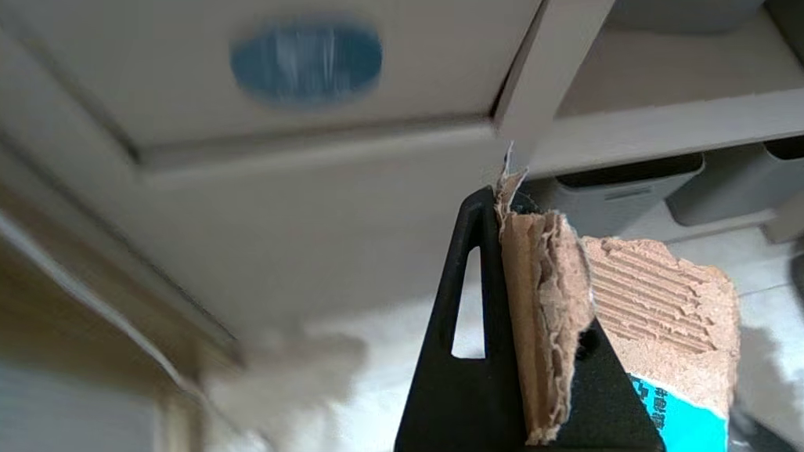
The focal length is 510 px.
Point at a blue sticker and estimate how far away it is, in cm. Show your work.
Location: (306, 63)
Endpoints: (231, 65), (381, 61)
Apparent size = √((381 - 231)² + (65 - 61)²) = 150 px
Physical size ≈ 9.7 cm
Depth = focal length · physical size / apparent size = 510 · 9.7 / 150 = 33.0 cm
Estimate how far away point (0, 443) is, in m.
0.399
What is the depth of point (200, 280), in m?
0.622
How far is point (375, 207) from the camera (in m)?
0.545
